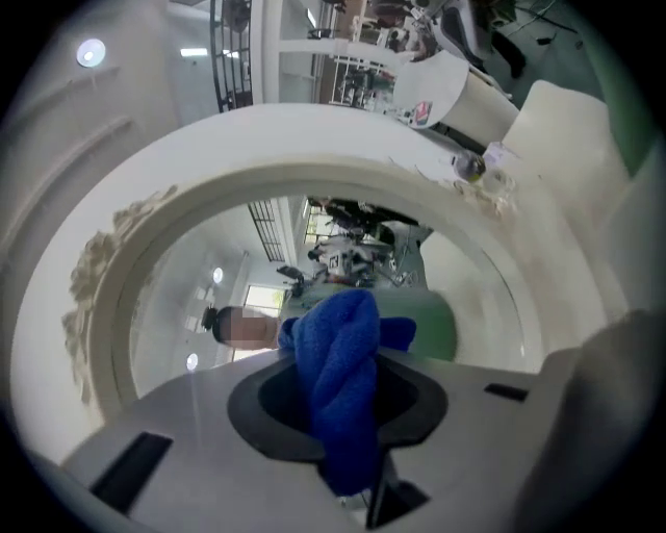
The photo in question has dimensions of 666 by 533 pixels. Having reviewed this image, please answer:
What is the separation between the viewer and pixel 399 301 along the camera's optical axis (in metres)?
0.559

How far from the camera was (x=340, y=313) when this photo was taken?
8.9 centimetres

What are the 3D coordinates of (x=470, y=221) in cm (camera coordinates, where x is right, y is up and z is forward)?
(23.5, 7.8, 21.1)

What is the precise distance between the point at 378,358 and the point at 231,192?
0.274 m

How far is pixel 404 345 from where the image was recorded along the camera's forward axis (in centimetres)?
11.6

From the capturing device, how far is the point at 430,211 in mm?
239

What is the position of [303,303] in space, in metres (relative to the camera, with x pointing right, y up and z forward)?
(-0.116, -0.145, 0.610)

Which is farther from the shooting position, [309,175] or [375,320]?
[309,175]

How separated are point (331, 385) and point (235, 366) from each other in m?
0.049

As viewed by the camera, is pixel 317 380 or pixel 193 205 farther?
pixel 193 205

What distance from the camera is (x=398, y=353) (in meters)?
0.087

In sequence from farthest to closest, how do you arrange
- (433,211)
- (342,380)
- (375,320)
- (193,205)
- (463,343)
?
(463,343), (433,211), (193,205), (375,320), (342,380)

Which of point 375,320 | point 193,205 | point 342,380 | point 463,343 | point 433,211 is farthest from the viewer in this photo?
point 463,343

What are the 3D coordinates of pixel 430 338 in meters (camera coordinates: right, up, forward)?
(0.337, -0.248, 0.466)

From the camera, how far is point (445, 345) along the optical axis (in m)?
0.449

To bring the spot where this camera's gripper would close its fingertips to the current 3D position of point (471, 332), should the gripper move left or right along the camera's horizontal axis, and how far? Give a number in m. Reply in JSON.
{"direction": "right", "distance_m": 0.438}

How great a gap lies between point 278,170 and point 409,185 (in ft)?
0.675

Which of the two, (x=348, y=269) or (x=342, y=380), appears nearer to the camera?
(x=342, y=380)

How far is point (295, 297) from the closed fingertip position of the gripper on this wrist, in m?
0.561

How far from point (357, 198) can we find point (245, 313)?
603mm

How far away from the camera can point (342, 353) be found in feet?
0.244

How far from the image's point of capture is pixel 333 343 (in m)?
0.080

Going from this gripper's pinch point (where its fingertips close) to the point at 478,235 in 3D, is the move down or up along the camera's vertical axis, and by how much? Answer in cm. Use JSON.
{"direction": "up", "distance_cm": 10.7}

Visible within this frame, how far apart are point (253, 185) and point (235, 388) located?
0.840ft

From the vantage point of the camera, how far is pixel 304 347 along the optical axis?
8.2cm

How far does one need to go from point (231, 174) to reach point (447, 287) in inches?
28.85

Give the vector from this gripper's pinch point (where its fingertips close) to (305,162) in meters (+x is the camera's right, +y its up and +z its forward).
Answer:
(-0.048, 0.209, 0.099)
